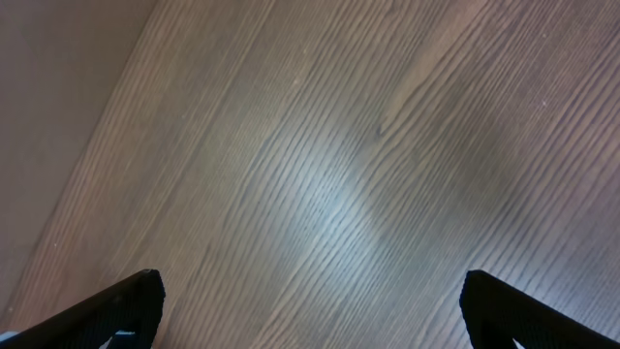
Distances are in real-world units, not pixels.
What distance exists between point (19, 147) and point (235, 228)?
0.291m

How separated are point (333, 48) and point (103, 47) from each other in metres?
0.313

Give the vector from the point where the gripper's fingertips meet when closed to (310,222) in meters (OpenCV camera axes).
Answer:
(0.004, 0.028, 0.308)

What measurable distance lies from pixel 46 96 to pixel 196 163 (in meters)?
0.198

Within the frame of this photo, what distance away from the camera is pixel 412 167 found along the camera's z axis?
0.376 metres

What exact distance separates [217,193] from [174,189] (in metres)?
0.067

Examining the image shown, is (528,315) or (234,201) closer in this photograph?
(528,315)

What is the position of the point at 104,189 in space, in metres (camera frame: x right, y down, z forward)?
(-0.308, 0.025, 0.472)

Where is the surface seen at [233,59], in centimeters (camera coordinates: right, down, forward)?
(-10.0, -15.5, 42.8)

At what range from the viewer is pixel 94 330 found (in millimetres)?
68

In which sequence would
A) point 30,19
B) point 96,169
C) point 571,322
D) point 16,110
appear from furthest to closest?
1. point 96,169
2. point 16,110
3. point 30,19
4. point 571,322

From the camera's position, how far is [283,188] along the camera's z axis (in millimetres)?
411

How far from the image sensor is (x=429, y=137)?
37.1cm

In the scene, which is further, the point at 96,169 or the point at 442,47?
the point at 96,169

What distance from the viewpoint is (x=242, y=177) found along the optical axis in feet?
1.389

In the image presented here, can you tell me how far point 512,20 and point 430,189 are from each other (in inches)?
8.35

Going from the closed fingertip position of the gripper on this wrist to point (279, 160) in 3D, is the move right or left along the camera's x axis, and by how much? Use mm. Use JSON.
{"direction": "left", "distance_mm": 36}

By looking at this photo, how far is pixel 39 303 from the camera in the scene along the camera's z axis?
0.498 metres

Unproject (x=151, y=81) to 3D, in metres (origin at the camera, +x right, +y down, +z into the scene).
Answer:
(-0.227, -0.133, 0.456)

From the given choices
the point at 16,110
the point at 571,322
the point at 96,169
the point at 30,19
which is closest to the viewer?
the point at 571,322

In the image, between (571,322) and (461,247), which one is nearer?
(571,322)

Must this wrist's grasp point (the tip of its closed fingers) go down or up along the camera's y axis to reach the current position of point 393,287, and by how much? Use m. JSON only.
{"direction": "down", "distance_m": 0.103}

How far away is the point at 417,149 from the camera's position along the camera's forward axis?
375mm

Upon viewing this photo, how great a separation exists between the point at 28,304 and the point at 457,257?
2.131 feet

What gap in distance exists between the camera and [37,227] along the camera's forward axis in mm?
483

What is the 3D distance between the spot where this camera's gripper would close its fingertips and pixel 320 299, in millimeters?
329

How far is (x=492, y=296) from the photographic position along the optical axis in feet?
0.257
